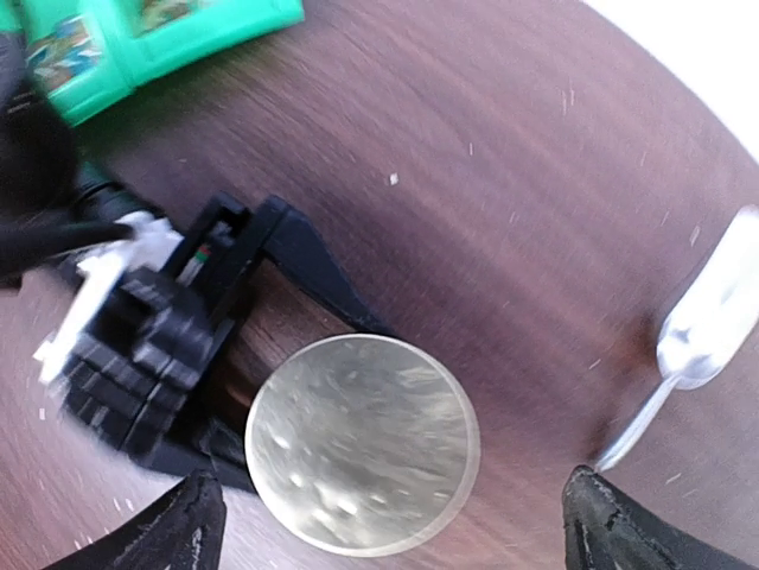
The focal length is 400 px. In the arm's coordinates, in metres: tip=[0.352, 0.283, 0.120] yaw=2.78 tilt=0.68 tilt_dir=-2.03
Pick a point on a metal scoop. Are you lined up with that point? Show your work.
Metal scoop: pixel (715, 315)
Where the gripper would land if lowered vertically: (383, 469)
Error right in the image ≈ 0.196 m
Error up in the image ≈ 0.054 m
Image right, in the arm's axes = (cos(yaw), sin(yaw)) = (cos(2.78), sin(2.78)) = (-0.935, 0.354)
Image up, in the arm's axes = (-sin(yaw), cos(yaw)) = (-0.354, -0.935)
Move = error right × image right + error up × image up = 0.196 × (-0.935, 0.354) + 0.054 × (-0.354, -0.935) = (-0.202, 0.019) m
Goal = tip + move = (0.352, 0.283) + (-0.202, 0.019) = (0.150, 0.302) m
Length of the move = √((-0.202)² + 0.019²) = 0.203 m
Lined up (within 0.02 m)? 0.203 ≥ 0.02, so no
